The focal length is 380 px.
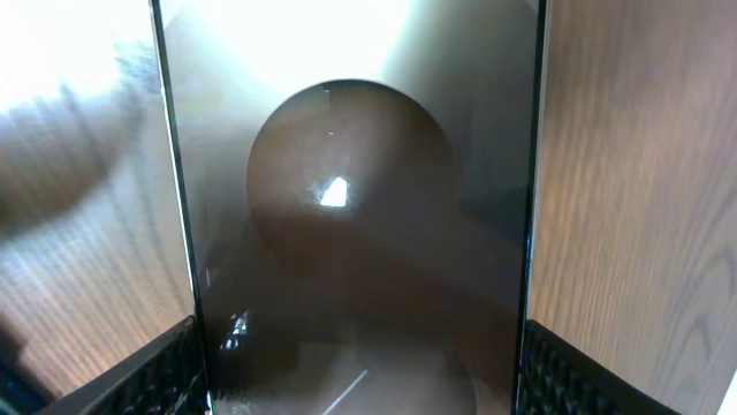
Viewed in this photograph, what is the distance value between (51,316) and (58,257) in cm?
4.9

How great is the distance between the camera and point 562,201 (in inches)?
12.31

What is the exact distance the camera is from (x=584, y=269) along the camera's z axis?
0.358 metres

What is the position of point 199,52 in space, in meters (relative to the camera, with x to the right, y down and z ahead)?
(-0.034, -0.031, 0.074)

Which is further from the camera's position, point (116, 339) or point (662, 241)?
point (662, 241)

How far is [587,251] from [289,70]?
1.169 feet

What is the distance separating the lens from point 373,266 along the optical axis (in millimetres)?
86

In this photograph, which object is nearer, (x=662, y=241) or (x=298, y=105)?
(x=298, y=105)

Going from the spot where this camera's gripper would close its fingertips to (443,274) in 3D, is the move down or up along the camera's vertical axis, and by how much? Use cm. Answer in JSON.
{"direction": "up", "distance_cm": 1.8}

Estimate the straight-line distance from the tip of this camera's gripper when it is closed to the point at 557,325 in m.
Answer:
0.362

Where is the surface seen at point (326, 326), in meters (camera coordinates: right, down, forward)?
(-0.011, 0.028, 0.089)

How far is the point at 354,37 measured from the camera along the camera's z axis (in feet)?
0.243

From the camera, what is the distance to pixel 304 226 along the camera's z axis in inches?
3.29

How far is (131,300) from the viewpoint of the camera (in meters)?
0.261

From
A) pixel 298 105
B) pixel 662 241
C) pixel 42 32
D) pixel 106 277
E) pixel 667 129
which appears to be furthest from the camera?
pixel 662 241

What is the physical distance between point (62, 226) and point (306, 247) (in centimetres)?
22.6

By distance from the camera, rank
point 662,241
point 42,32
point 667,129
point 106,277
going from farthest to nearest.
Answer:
point 662,241, point 667,129, point 106,277, point 42,32

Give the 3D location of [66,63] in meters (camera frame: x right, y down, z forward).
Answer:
(-0.158, -0.074, 0.192)

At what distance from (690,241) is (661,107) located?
0.562 feet

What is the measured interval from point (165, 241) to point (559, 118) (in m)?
0.291

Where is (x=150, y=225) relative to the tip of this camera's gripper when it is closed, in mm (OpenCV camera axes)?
(-142, -22, 145)

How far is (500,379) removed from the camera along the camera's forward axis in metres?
0.092

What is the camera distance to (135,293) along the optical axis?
259 millimetres

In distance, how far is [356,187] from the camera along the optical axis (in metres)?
0.082

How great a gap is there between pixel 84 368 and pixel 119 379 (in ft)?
0.941

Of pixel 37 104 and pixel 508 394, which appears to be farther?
pixel 37 104

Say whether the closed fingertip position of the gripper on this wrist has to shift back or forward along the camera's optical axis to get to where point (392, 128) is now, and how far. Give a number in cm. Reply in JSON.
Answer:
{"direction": "back", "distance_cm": 1.7}
